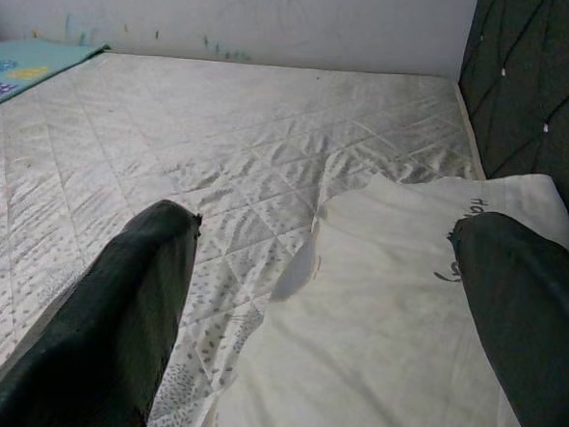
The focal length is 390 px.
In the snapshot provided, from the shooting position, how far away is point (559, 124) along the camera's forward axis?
496 millimetres

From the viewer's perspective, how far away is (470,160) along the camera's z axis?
809 millimetres

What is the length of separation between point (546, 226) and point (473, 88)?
25.52 inches

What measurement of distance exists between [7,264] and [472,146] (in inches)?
35.18

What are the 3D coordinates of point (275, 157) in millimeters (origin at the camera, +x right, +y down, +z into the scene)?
(-18, -119, 845)

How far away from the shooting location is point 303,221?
0.684 meters

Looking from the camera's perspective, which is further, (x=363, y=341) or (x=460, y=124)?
(x=460, y=124)

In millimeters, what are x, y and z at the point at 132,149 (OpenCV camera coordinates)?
(-337, -141, 881)

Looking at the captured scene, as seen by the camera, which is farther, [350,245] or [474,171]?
[474,171]

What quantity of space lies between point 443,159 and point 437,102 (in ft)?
0.909

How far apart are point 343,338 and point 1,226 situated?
0.659 metres

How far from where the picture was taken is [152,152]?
2.848 ft

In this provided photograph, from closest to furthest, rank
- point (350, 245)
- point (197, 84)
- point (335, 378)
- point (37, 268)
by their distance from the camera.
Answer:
point (335, 378), point (350, 245), point (37, 268), point (197, 84)

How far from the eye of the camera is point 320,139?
899 mm

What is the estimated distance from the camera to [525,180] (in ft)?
1.597

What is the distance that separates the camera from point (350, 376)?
0.286 meters

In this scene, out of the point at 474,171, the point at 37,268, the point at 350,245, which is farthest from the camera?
the point at 474,171

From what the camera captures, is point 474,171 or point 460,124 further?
point 460,124

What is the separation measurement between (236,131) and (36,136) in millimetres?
473

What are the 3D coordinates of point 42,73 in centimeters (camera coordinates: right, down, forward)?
(-75.9, -43.9, 124.9)

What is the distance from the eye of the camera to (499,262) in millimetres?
82

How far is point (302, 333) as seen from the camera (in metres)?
0.332

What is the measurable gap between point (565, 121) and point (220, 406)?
20.14 inches
